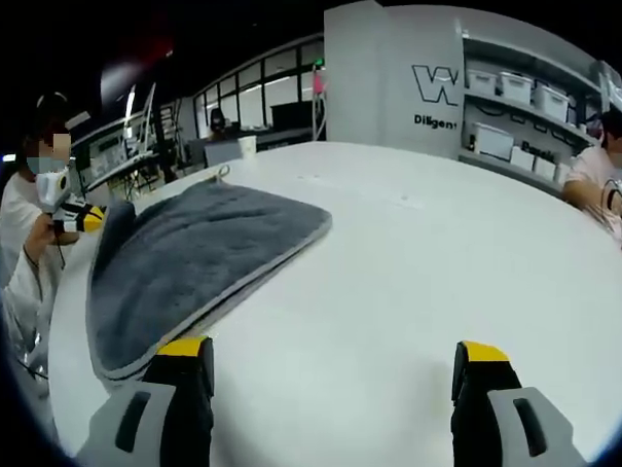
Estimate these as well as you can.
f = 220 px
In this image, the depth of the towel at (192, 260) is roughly 21.2 centimeters.
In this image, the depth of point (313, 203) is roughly 34.0 centimeters.
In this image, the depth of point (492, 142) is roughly 132.1 centimeters.
